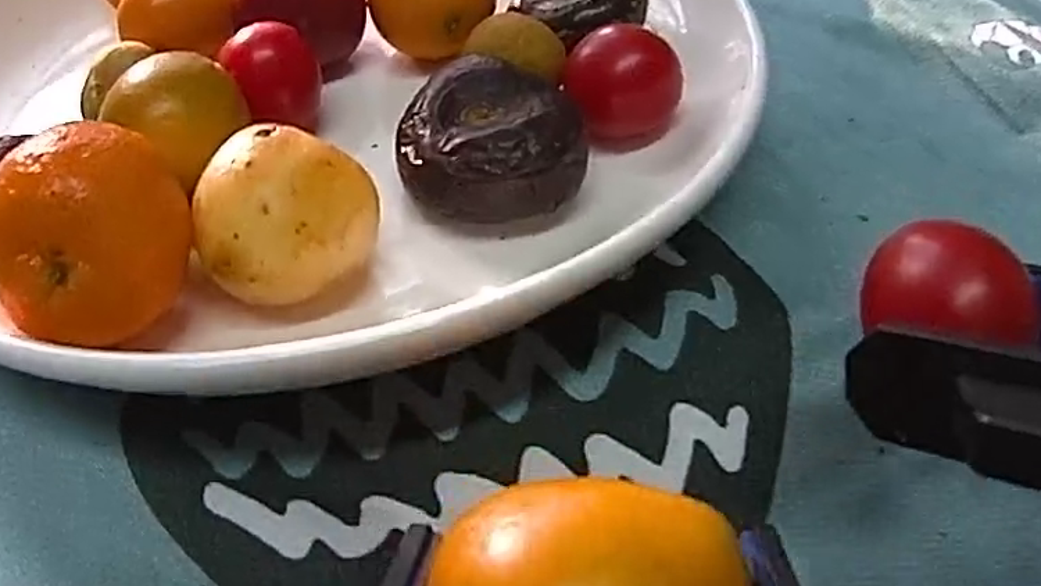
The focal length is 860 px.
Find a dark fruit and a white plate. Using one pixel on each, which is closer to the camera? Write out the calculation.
Dark fruit: pixel (490, 145), depth ≈ 18.4 cm
White plate: pixel (4, 63), depth ≈ 21.9 cm
Comparison: 18.4 < 21.9
Answer: dark fruit
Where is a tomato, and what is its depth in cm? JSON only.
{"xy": [937, 277], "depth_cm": 12.1}
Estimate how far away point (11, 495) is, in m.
0.144
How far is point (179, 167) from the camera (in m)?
0.172
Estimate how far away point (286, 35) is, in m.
0.201
